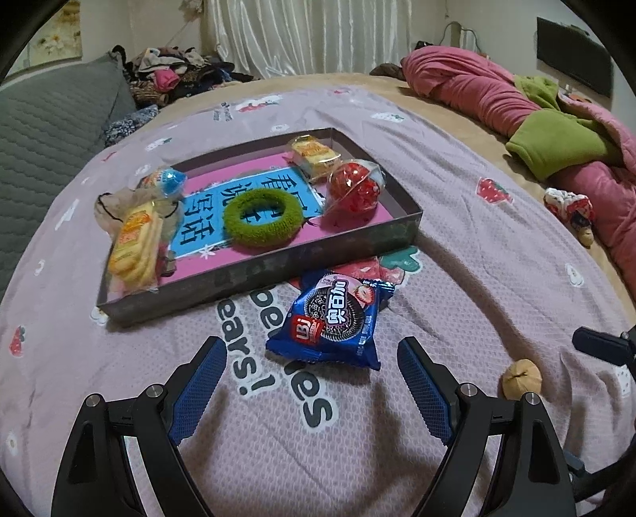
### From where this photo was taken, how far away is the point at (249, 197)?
234 millimeters

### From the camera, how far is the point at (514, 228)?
207 millimeters

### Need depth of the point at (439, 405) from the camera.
67 millimeters

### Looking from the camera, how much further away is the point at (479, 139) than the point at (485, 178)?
139 millimeters

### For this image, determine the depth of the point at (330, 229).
224 millimeters

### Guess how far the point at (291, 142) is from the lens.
299 millimeters

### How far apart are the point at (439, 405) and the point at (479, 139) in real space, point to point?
608 millimeters

